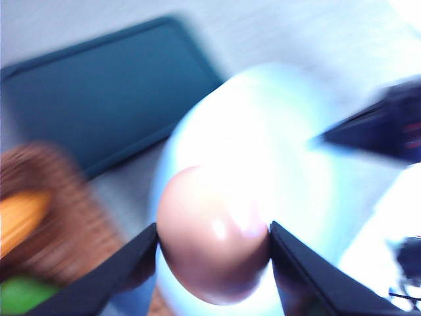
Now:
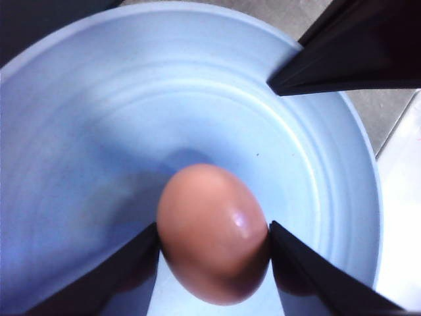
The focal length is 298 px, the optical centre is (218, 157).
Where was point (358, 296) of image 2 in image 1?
on the gripper
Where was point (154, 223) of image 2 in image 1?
on the gripper
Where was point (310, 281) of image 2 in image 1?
on the gripper
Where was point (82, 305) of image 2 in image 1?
on the gripper
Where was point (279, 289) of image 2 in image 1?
on the gripper
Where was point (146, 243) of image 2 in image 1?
on the gripper
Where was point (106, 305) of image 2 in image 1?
on the gripper
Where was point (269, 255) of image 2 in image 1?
on the gripper
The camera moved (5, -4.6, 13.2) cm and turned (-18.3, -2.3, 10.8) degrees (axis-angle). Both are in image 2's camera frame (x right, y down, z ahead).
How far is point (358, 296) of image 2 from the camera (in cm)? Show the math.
Same point in image 1: it moves with the camera, so can't triangulate
Depth by eye ≈ 7.3 cm
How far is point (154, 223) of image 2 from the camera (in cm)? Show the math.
Same point in image 1: it moves with the camera, so can't triangulate
Depth by eye ≈ 12.3 cm
